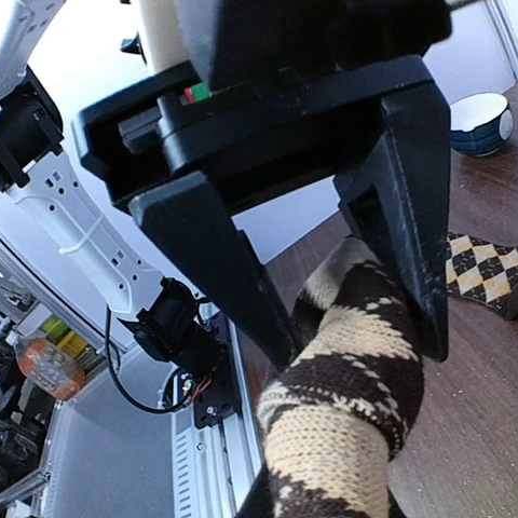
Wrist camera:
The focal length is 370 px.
> For the fabric located at (340, 410) to end up horizontally centred in the image, which way sideways does it need to move?
left
> What's the vertical direction in the image for the gripper to approach the fabric located at (340, 410)?
up
